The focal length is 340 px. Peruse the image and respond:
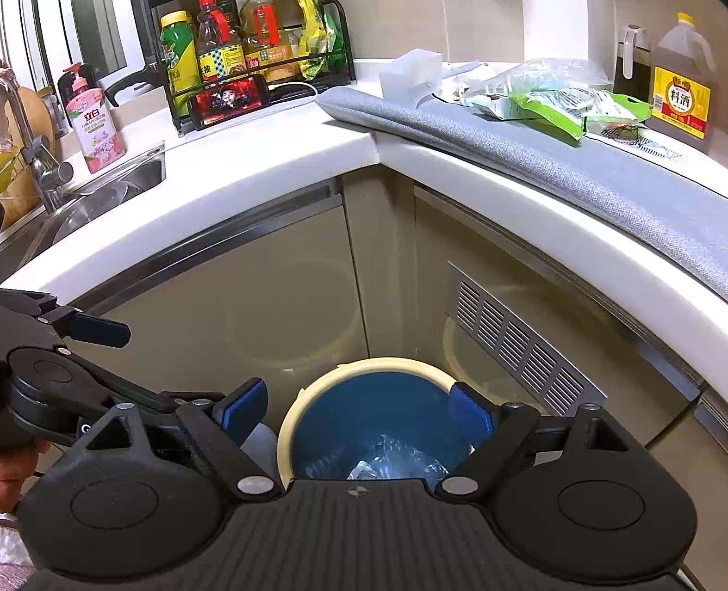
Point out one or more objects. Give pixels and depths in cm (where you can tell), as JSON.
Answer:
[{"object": "phone", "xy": [230, 98], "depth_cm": 57.8}, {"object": "grey mat", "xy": [501, 133]}, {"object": "brown jug", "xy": [681, 87]}]

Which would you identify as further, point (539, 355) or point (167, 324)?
point (167, 324)

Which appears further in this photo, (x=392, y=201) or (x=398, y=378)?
(x=398, y=378)

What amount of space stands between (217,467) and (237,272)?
1.131 feet

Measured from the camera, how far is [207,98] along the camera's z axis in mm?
559

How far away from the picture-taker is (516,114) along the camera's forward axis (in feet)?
1.144

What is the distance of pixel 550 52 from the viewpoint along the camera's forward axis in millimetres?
479

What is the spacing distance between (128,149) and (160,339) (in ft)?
1.970

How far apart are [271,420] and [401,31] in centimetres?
75.5

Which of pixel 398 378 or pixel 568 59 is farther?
pixel 398 378

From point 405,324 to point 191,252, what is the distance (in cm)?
37.1

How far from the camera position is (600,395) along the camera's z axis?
24.4 cm

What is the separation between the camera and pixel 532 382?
1.087 feet

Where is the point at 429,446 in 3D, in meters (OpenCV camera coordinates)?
(0.124, 0.285, 0.604)

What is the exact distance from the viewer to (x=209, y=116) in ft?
1.881

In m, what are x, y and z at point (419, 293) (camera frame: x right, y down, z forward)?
(0.078, -0.003, 0.492)

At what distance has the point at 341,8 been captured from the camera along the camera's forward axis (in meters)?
0.564

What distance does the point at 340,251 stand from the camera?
443mm
